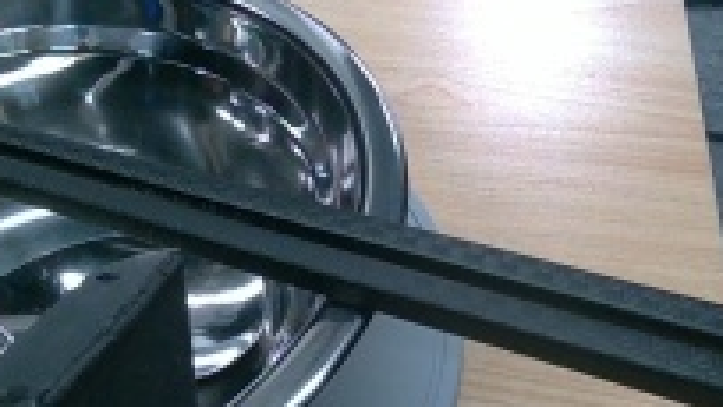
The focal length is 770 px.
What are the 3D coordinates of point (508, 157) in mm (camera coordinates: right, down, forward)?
(39, -12, 205)

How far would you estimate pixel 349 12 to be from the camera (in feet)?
0.829

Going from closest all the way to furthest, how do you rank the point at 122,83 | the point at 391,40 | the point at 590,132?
1. the point at 122,83
2. the point at 590,132
3. the point at 391,40

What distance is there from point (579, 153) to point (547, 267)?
0.121 m

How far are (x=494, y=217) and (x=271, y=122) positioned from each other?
0.200 feet

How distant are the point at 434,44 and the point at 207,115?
92 millimetres

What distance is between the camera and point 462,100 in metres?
0.221

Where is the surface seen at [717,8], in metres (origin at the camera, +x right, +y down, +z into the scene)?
(0.661, -0.361, 1.406)

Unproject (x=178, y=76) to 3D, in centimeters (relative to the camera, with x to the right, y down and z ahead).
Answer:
(-4.0, -2.8, 17.5)

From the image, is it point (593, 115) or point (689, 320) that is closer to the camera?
point (689, 320)

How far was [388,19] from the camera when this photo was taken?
0.249m

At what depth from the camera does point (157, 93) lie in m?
0.177

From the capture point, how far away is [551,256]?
18.0cm

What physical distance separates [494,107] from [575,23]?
0.176ft

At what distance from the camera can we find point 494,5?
25.6 centimetres

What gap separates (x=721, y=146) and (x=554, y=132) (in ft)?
3.469

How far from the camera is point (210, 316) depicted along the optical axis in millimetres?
149

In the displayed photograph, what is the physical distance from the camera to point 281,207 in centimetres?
10.0

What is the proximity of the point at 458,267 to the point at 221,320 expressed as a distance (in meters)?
0.070

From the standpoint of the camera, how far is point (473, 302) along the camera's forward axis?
91 millimetres

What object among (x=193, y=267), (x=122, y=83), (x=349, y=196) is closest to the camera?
(x=349, y=196)

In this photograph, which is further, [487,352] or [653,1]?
[653,1]

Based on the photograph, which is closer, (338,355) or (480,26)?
(338,355)
